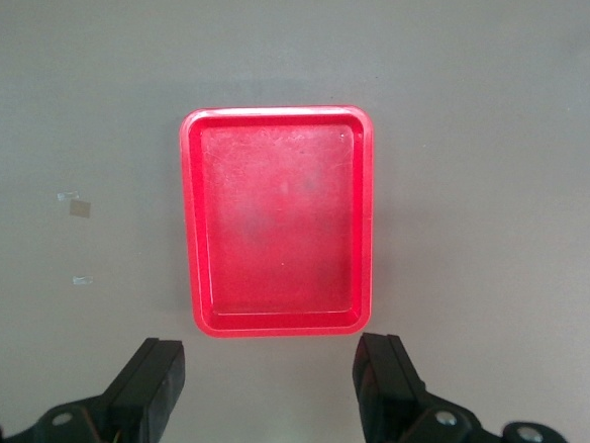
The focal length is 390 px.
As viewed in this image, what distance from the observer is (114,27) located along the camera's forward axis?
1.737ft

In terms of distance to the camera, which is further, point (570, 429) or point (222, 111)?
point (570, 429)

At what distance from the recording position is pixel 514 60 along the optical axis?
21.13 inches

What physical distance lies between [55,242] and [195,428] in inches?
14.79

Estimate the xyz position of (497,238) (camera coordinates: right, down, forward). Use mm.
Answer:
(307, 25, 587)

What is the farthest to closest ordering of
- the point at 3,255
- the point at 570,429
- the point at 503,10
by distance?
the point at 570,429 > the point at 3,255 > the point at 503,10

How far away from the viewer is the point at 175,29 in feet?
1.739

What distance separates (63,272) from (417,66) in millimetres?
606

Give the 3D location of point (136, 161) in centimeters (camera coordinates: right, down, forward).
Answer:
(-22.9, -8.7, 56.5)

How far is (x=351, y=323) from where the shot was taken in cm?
58.7

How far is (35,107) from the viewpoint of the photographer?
0.550 metres

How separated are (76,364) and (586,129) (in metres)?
0.857

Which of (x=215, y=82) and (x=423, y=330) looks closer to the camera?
(x=215, y=82)

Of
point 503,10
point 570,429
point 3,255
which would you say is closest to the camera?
point 503,10

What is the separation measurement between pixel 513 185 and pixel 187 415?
630mm

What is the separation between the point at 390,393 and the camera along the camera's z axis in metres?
0.175

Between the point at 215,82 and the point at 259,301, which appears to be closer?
the point at 215,82

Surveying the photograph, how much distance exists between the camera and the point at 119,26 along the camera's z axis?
1.736ft

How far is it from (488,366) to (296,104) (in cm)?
51.4

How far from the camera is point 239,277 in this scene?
59.6 centimetres

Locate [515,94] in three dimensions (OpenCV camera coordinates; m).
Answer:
(0.312, -0.180, 0.546)

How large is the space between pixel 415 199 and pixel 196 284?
34.6 centimetres

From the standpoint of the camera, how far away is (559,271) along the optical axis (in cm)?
59.7
